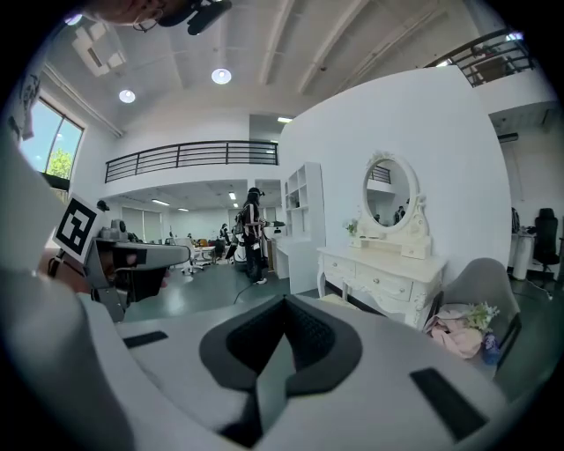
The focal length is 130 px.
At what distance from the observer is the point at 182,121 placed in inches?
115.28

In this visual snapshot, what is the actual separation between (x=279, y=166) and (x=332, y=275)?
3.379 m

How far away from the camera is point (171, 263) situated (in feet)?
0.564

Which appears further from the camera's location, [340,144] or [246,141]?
[246,141]

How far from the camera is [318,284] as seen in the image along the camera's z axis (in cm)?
128.4

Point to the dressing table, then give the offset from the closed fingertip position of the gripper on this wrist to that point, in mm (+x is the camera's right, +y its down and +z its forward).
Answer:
[384, 273], offset (542, 190, 490)

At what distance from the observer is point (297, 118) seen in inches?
94.48

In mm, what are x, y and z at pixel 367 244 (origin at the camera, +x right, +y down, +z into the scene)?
(749, 147, 1101)

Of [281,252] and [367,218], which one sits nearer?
[367,218]

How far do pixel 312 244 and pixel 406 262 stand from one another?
127.7cm

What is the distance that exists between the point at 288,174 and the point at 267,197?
172.9cm

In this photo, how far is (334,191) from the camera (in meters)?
1.594

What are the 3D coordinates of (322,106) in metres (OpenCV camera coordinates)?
(0.581, -1.867, 1.569)

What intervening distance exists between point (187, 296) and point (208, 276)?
3.001ft

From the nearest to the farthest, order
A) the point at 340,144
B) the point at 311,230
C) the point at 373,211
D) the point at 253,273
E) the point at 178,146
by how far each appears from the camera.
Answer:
the point at 373,211 → the point at 340,144 → the point at 311,230 → the point at 253,273 → the point at 178,146

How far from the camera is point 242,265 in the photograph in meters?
3.054

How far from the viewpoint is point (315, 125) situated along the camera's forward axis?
1.824m

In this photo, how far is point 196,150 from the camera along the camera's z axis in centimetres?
311.1
